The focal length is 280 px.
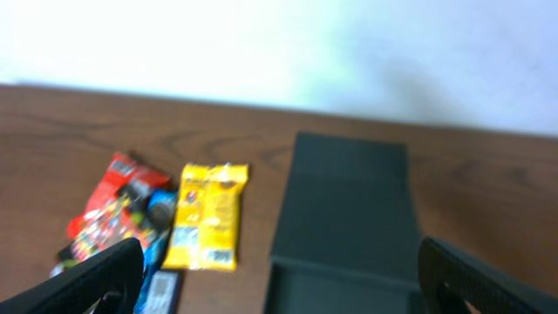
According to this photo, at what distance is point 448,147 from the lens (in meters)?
0.50

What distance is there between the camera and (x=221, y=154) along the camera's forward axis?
20.73 inches

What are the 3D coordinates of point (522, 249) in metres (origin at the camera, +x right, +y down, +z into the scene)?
(0.365, 0.140, 0.416)

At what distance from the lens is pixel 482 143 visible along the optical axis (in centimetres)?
49.8

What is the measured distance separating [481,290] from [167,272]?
45.5cm

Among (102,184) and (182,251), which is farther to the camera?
(102,184)

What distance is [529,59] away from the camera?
408 millimetres

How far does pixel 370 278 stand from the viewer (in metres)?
0.34

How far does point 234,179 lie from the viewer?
47.9 centimetres

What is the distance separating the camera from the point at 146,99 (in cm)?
60.3

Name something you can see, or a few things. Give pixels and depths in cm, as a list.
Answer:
- bare white wall (262, 44): 46.6 cm

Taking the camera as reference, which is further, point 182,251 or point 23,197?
point 23,197

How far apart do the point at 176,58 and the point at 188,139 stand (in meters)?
0.15

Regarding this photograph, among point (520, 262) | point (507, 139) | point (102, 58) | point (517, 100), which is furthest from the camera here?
point (102, 58)

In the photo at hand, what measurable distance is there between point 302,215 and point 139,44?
418mm

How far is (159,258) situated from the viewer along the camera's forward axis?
1.409ft

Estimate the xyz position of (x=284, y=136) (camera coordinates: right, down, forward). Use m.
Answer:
(0.015, -0.036, 0.534)

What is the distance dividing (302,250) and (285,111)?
0.29 m
